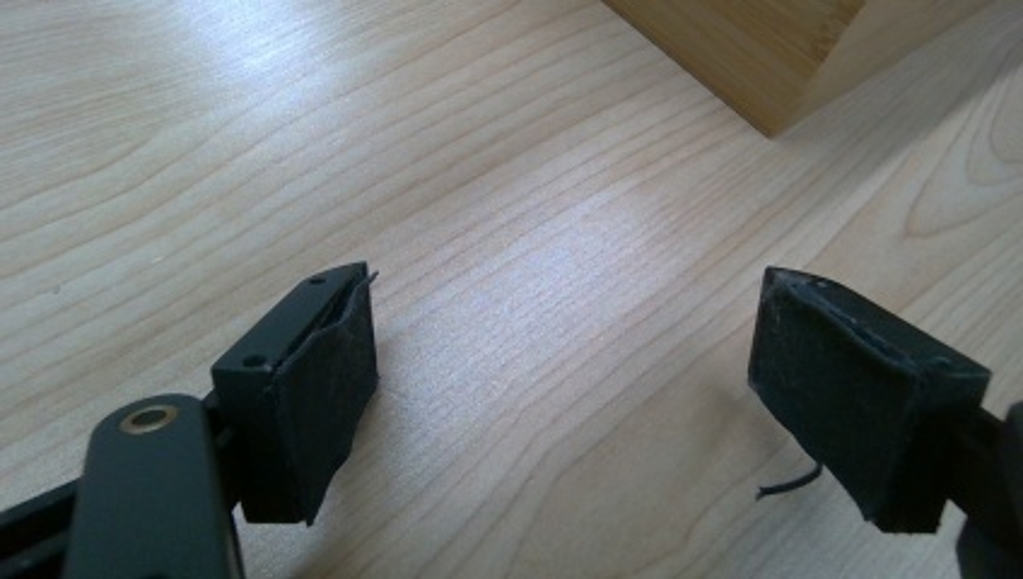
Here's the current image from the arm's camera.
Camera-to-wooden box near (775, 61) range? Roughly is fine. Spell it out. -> Thirteen centimetres.
